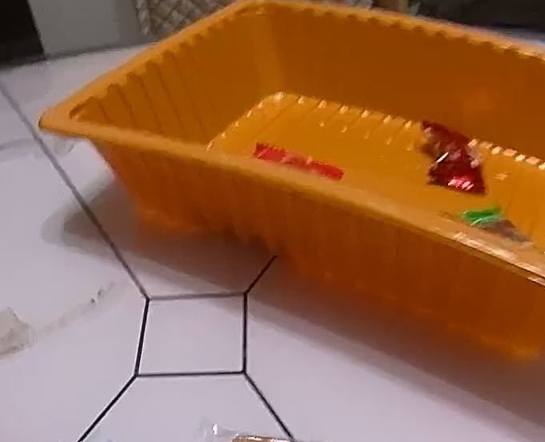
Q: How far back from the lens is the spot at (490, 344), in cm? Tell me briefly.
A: Measured from the camera, the spot at (490, 344) is 24.1 cm away.
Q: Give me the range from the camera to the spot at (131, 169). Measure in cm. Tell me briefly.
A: Relative to the camera, the spot at (131, 169) sits at a depth of 28.8 cm.
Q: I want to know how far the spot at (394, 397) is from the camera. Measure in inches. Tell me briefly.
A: Seen from the camera, the spot at (394, 397) lies at a depth of 8.8 in.
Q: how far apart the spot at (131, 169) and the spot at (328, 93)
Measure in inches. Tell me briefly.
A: The spot at (131, 169) and the spot at (328, 93) are 6.8 in apart.
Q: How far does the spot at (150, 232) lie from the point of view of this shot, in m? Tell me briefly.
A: The spot at (150, 232) lies at roughly 0.310 m from the camera.
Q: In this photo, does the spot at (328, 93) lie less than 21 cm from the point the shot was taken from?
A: No.
